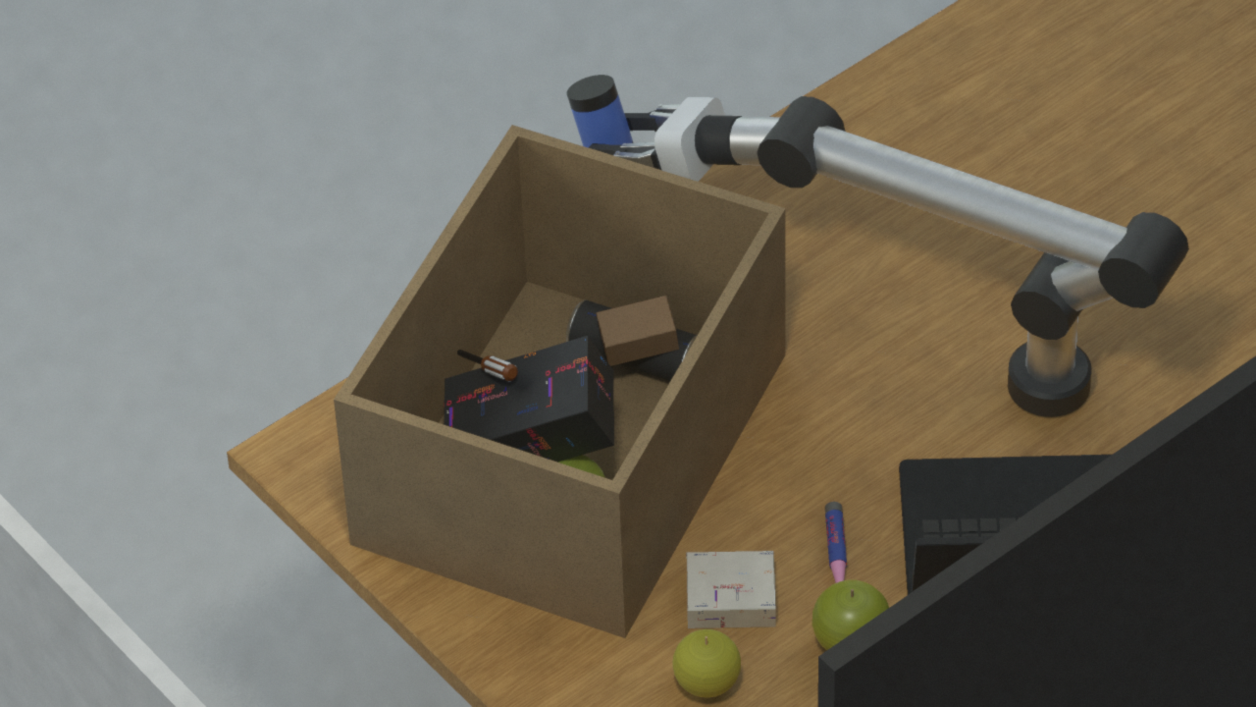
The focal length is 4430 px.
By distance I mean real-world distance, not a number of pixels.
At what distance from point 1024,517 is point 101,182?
225.7 centimetres

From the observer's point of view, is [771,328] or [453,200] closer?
[771,328]

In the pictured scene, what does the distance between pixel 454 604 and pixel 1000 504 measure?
1.807 ft

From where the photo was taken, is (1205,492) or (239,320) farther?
(239,320)

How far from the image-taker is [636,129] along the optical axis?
462.4cm

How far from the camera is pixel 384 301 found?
18.091 ft

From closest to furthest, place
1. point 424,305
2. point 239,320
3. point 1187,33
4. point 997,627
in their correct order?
point 997,627 < point 424,305 < point 1187,33 < point 239,320

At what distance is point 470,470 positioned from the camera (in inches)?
166.38

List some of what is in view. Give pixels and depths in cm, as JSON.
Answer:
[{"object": "screwdriver", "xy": [493, 365], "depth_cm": 435.3}]

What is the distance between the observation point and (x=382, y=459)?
427.4cm

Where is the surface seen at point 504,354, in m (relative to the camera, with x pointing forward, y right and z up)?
(4.561, -0.127, -0.002)

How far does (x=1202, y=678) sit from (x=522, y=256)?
0.923 meters

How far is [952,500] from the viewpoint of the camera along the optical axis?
440.5cm

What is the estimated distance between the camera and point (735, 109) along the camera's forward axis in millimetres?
5722

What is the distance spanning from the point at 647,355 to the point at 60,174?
4.665ft

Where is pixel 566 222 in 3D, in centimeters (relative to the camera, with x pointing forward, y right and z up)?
(453.1, -6.3, 13.4)

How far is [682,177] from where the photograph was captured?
4422 mm

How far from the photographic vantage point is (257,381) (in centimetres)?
543.2
